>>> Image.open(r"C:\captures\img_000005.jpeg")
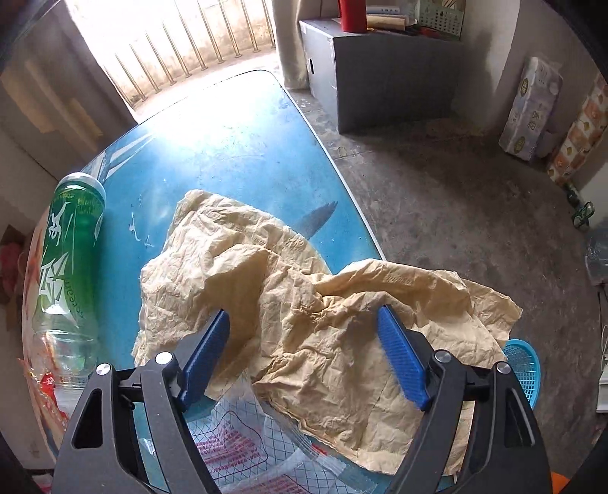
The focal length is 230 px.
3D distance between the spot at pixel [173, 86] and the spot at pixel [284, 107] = 194.5 centimetres.
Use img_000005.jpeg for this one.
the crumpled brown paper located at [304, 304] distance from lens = 11.8 centimetres.
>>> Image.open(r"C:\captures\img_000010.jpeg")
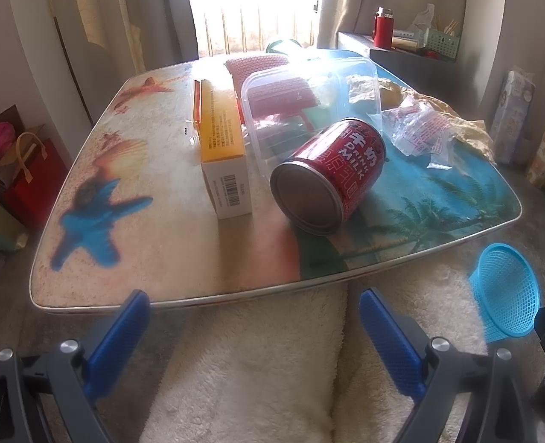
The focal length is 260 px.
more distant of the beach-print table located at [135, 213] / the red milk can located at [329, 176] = The beach-print table.
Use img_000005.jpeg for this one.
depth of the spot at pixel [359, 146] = 77.6 centimetres.
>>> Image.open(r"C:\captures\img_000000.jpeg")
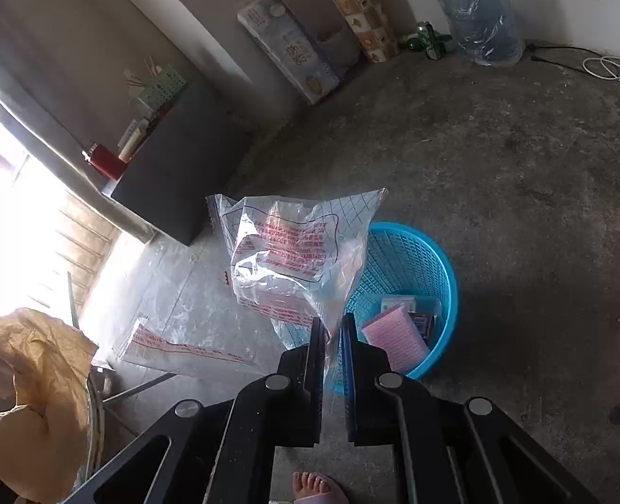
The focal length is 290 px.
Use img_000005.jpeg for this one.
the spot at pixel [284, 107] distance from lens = 21.3 centimetres.
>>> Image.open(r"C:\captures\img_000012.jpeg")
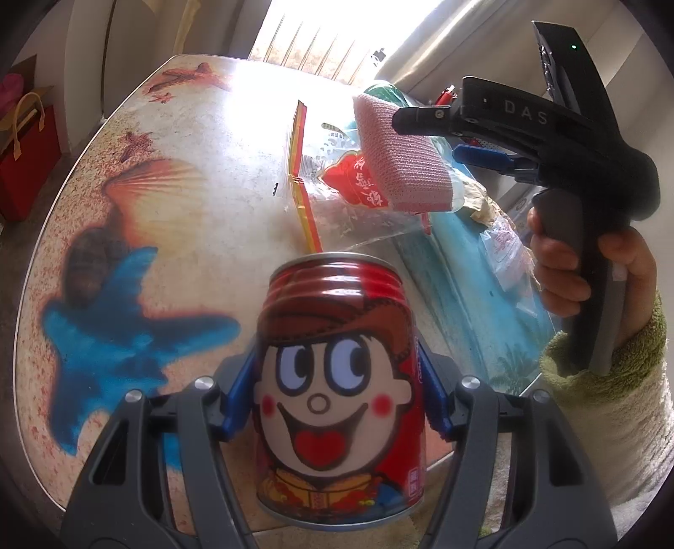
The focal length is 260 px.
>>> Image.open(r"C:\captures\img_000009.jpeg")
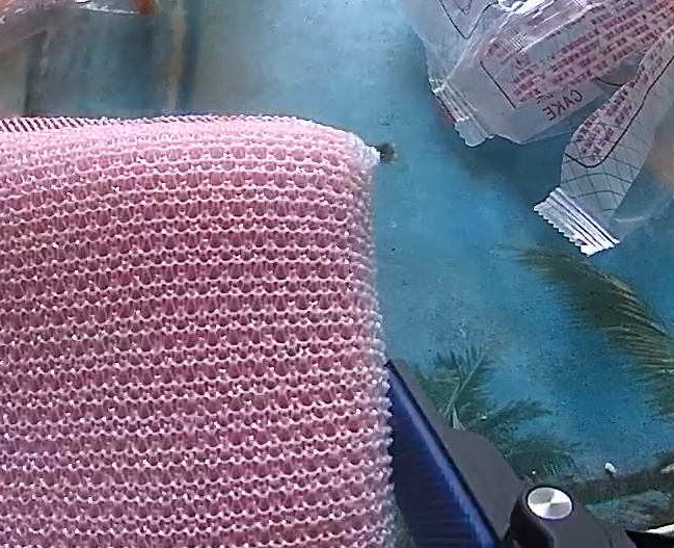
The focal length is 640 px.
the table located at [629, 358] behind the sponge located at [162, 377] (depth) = 7.3 centimetres.
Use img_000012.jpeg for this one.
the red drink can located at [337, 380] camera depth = 7.2 centimetres.
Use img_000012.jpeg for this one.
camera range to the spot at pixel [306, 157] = 17.6 centimetres.
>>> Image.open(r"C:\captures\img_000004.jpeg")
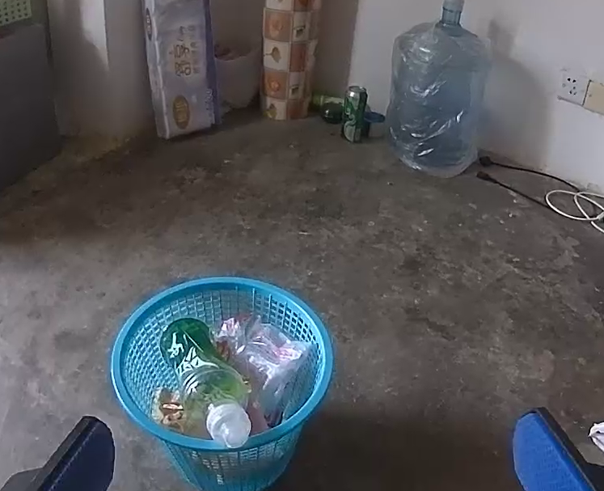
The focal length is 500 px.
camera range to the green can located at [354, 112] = 141.9 centimetres.
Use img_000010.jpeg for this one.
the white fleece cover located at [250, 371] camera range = 15.7 centimetres.
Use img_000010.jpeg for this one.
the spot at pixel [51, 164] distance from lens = 83.2 centimetres.
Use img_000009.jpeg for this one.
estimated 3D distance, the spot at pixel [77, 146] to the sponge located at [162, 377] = 4.7 centimetres.
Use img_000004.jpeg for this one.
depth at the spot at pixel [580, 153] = 134.9 centimetres.
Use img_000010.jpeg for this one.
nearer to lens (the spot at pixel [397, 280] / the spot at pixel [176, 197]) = The spot at pixel [397, 280].
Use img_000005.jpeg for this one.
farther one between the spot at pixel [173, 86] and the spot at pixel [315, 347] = The spot at pixel [173, 86].
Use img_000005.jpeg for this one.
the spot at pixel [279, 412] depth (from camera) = 9.9 centimetres.
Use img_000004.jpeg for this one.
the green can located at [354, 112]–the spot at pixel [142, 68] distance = 63.6 centimetres.
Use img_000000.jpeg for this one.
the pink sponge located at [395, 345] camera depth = 42.1 centimetres.
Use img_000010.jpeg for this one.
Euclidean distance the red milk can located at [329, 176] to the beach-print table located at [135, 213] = 18.1 centimetres.
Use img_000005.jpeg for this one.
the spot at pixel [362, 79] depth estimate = 58.8 centimetres.
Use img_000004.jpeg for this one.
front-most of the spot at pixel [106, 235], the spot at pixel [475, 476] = The spot at pixel [475, 476].
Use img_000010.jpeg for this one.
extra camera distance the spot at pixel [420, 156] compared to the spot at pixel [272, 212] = 5.1 centimetres.
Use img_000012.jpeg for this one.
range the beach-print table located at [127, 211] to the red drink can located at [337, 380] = 15.6 centimetres.
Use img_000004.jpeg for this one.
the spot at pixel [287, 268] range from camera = 98.9 centimetres.
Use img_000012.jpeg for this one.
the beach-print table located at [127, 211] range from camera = 11.9 centimetres.
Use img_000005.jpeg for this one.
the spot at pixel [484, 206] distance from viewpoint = 62.4 centimetres.
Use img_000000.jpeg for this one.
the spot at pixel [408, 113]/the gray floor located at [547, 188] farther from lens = The spot at pixel [408, 113].
